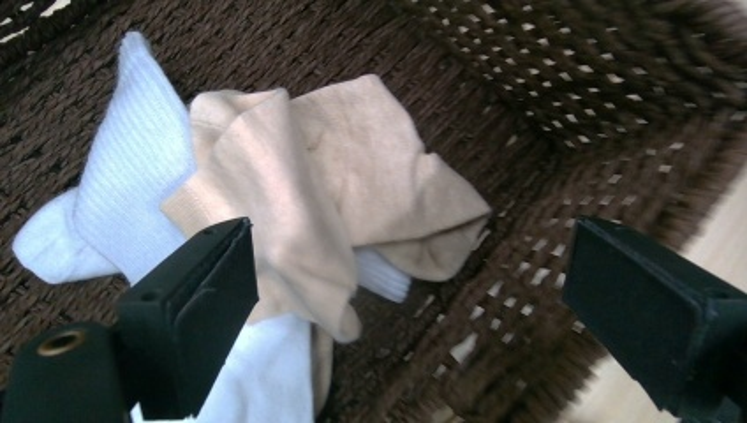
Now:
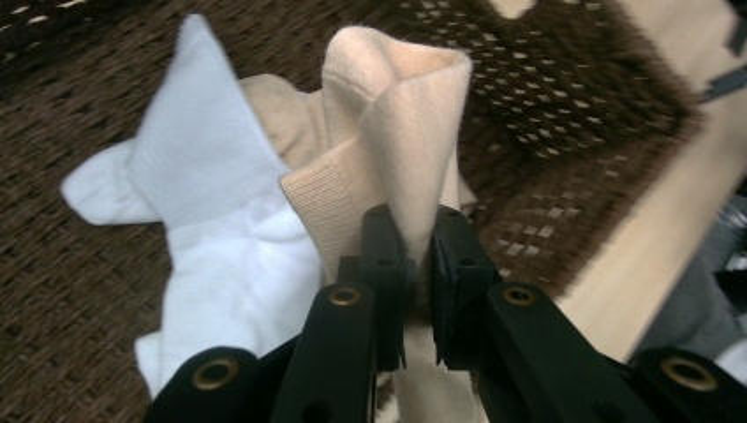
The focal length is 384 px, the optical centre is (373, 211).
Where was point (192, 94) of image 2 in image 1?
[134, 126]
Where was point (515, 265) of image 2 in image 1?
[538, 299]
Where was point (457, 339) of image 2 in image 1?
on the gripper
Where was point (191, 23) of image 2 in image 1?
[128, 43]
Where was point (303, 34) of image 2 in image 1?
[272, 36]
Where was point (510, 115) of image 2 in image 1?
[525, 100]
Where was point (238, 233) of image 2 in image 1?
hidden
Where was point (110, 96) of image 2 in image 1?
[61, 135]
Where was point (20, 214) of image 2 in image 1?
out of view
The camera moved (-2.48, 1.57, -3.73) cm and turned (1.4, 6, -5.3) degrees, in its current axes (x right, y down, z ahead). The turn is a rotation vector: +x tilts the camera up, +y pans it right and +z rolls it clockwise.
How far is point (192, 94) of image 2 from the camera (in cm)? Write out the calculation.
Same point in image 1: (134, 126)
Lens distortion: small
With the camera's turn undone = (134, 126) rotated by (-1.4, -6, 5.3) degrees = (85, 105)
Parallax in x = 85 - 192 = -107 px
Pixels from centre = 85 - 373 = -288 px
Depth = (focal length * move right - pixels from centre * move ahead) / parallax = (384 * (-2.48) - (-288) * (-3.73)) / (-107) = (-952.32 - 1074.24) / (-107) = -2026.56 / (-107) = 18.9 cm
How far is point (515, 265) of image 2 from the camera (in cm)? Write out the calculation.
Same point in image 1: (538, 299)
Lens distortion: small
With the camera's turn undone = (538, 299) rotated by (-1.4, -6, 5.3) degrees = (484, 318)
Parallax in y = 318 - 265 = 53 px
Pixels from centre = 318 - 211 = 107 px
Depth = (focal length * move down - pixels from centre * move ahead) / parallax = (384 * 1.57 - 107 * (-3.73)) / 53 = (602.88 - (-399.11)) / 53 = 1001.99 / 53 = 18.9 cm
